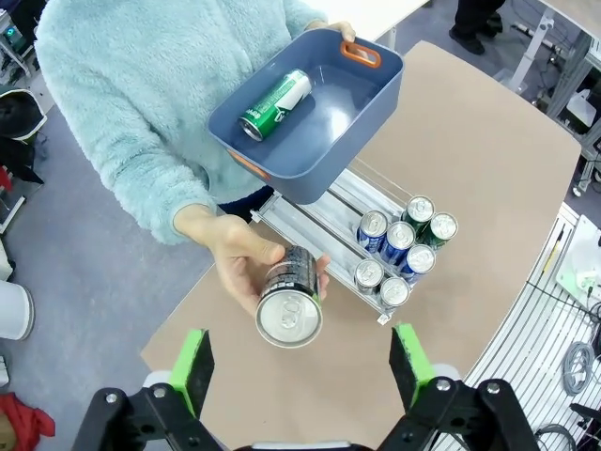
How far is the surface at column 493, row 136 from me, looking through this camera?
A) 13.1 cm
B) 77.0 cm
C) 42.7 cm
D) 23.7 cm
-> B
How far is the surface at column 96, row 132 from me, looking through this camera?
A) 43.9 cm
B) 23.6 cm
-> A
How far is the surface at column 276, row 412 from me, looking through this camera?
A) 45.5 cm
B) 91.2 cm
C) 129.1 cm
D) 64.4 cm
-> D
